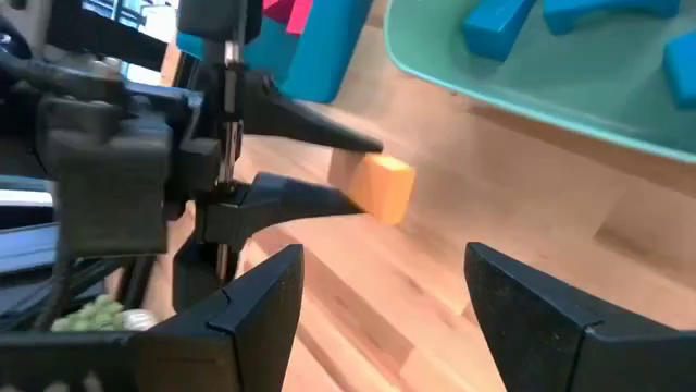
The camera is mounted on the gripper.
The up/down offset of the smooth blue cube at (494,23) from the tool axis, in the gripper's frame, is 82 millimeters up.
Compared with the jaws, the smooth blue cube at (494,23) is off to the right.
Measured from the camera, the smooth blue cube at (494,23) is 232 millimeters away.
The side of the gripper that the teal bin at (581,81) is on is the right.
